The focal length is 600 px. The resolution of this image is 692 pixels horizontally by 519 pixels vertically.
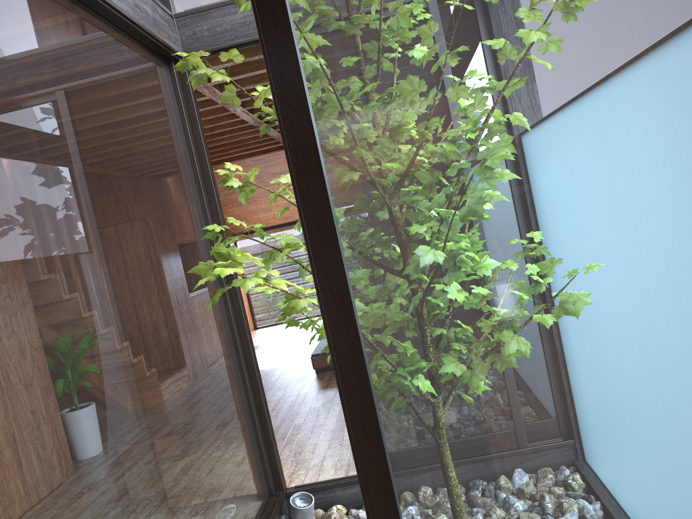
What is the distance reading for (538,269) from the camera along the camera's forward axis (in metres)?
0.92

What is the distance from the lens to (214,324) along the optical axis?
2810 mm

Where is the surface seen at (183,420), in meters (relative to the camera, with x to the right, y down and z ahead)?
(-0.65, 0.59, 2.25)

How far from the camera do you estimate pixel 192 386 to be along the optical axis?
240cm

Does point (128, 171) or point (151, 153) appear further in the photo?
point (151, 153)

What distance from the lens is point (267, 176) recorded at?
8279 mm

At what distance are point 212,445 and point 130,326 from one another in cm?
74

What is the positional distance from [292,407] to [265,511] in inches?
69.9

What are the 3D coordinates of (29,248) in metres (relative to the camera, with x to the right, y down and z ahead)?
(-0.84, -0.04, 1.54)

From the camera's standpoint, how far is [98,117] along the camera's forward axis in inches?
82.0

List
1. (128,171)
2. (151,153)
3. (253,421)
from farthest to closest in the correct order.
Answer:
(253,421)
(151,153)
(128,171)

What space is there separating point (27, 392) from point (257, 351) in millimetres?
6212

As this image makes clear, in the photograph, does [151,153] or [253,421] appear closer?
[151,153]

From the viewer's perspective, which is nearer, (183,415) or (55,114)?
(55,114)

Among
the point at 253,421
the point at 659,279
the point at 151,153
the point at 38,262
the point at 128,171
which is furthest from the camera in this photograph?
the point at 253,421

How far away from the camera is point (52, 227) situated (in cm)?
167

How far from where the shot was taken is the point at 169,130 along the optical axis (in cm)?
277

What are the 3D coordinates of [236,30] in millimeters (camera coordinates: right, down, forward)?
(-590, -1144, 2953)

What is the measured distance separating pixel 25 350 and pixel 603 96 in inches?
53.9

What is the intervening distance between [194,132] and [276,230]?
6458mm

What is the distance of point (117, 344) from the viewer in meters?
1.89

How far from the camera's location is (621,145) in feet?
2.93

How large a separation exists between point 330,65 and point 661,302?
24.4 inches
